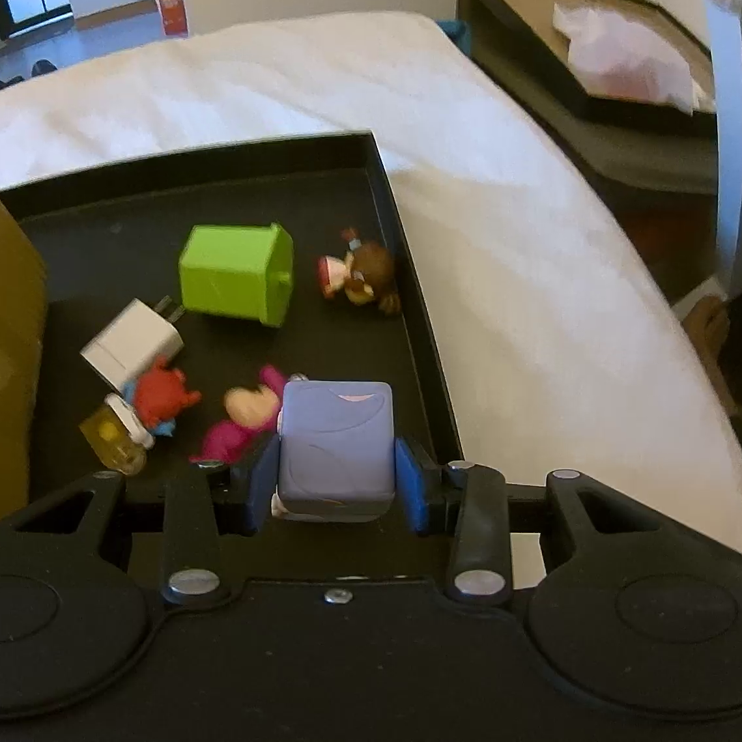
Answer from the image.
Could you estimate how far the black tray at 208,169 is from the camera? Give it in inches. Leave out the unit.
12.8
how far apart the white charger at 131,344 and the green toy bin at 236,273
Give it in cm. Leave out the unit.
6.9
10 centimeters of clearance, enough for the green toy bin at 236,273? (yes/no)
Yes.
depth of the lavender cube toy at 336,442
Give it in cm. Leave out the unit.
12.9
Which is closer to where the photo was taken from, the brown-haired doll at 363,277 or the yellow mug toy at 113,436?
yellow mug toy
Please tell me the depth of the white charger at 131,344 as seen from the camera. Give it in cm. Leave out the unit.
23.9
